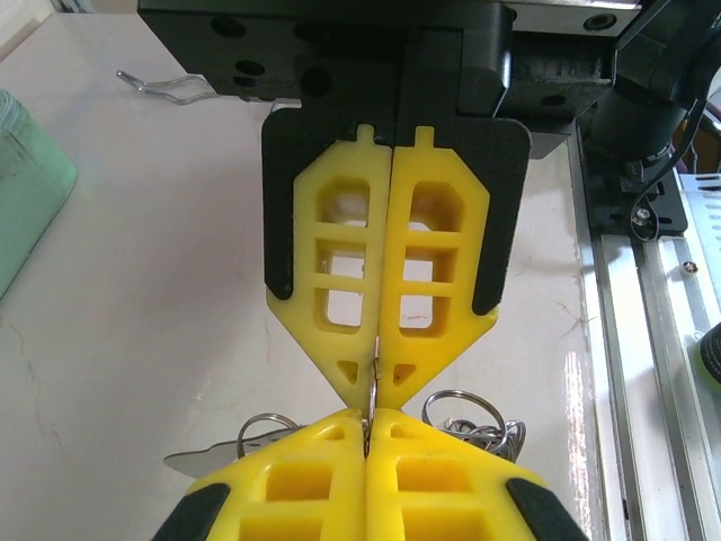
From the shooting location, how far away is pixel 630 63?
0.304m

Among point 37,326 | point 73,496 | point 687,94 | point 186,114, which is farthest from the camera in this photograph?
point 186,114

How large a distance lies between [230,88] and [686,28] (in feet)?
0.989

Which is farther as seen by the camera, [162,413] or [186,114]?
[186,114]

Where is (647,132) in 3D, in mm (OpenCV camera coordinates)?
(223, -107, 341)

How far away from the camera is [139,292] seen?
356mm

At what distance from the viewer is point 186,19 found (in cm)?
8.3

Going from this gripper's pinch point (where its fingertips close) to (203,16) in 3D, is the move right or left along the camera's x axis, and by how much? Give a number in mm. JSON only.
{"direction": "left", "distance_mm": 31}

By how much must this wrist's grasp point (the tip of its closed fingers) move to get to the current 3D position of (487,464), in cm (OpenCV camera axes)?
(1.8, -0.5, -2.6)

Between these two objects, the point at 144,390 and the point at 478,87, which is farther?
the point at 144,390

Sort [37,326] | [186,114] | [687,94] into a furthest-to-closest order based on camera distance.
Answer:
[186,114], [37,326], [687,94]

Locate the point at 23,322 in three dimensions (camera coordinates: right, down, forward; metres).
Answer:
(-0.269, 0.042, 0.348)

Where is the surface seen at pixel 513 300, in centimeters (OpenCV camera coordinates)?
(11.1, 2.2, 32.4)

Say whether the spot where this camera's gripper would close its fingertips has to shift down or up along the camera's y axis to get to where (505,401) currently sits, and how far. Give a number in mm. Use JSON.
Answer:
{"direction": "down", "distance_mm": 50}

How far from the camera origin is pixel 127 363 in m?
0.321

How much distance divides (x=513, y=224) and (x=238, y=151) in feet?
1.312

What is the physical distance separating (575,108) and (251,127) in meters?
0.400

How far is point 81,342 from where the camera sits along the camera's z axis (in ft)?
1.098

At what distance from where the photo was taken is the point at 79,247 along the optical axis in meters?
0.389

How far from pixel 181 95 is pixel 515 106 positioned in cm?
48.5

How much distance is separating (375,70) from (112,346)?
0.323 meters

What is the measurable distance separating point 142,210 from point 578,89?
15.59 inches

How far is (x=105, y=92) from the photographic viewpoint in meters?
0.522

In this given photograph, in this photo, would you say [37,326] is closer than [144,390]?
No

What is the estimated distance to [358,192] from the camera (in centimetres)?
9.4

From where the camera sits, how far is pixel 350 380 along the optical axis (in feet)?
0.330

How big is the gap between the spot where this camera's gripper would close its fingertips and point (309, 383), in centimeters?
21.5
